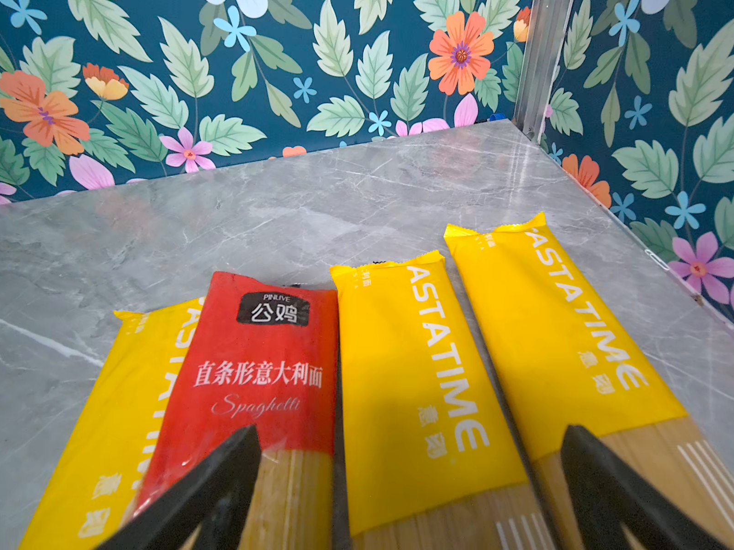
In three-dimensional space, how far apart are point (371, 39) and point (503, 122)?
196 mm

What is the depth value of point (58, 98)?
390 mm

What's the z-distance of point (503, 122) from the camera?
393 mm

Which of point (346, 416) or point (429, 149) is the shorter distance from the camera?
point (346, 416)

